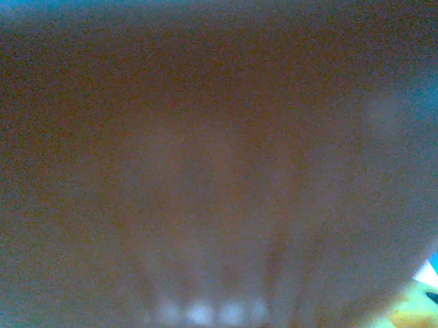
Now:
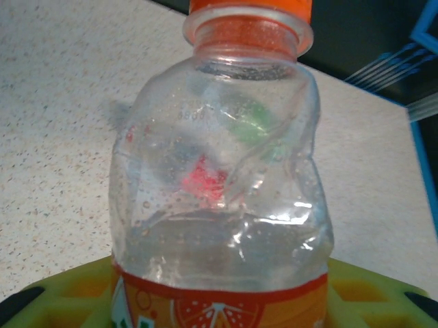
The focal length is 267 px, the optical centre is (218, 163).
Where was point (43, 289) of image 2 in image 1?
on the gripper
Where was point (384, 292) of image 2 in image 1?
on the gripper
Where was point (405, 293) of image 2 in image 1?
on the gripper
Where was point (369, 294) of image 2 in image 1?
on the gripper
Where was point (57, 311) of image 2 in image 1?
on the gripper
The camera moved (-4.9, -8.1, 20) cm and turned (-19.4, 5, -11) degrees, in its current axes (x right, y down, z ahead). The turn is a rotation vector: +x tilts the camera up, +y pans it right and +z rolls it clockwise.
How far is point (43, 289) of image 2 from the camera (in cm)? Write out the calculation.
In image 1: it moves with the camera, so can't triangulate
Depth ≈ 6.3 cm
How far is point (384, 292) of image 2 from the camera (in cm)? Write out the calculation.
In image 1: it moves with the camera, so can't triangulate
Depth ≈ 6.2 cm
